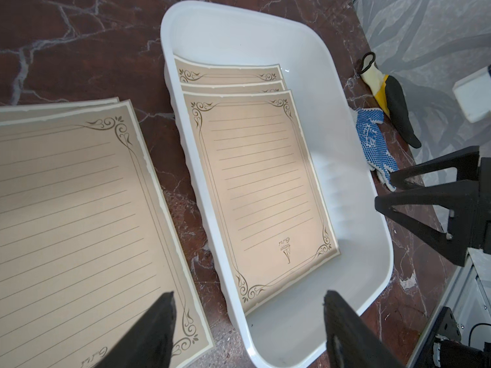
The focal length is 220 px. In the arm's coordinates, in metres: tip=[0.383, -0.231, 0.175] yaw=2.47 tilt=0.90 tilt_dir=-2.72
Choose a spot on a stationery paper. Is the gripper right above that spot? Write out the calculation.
Stationery paper: at (193, 73)
Where the gripper would land: (173, 272)
Offset right in the picture: about -0.002 m
Offset up in the picture: about 0.222 m
Picture right, in the arm's axes = (cos(yaw), sin(yaw)) = (cos(2.47), sin(2.47)) = (-0.783, 0.622)
Picture up, in the arm's axes = (-sin(yaw), cos(yaw)) = (-0.622, -0.783)
Move = offset right * picture right + offset up * picture up = -0.002 * (-0.783, 0.622) + 0.222 * (-0.622, -0.783) = (-0.137, -0.175) m
Goal = tip + move = (0.383, -0.231) + (-0.137, -0.175) = (0.246, -0.406) m
Distance to move = sqrt((-0.137)^2 + (-0.175)^2) = 0.222 m
Lined up (within 0.02 m)? 0.222 >= 0.02, so no
